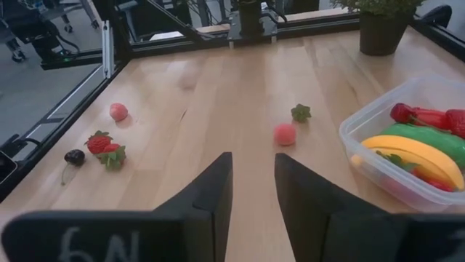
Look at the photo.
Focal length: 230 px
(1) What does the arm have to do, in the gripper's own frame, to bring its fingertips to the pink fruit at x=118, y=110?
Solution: 219 mm left, 61 mm down, 321 mm forward
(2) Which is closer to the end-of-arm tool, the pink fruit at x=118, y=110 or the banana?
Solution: the banana
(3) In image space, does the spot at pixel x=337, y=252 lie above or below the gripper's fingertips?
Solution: below
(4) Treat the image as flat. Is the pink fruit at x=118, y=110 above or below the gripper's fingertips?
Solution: above
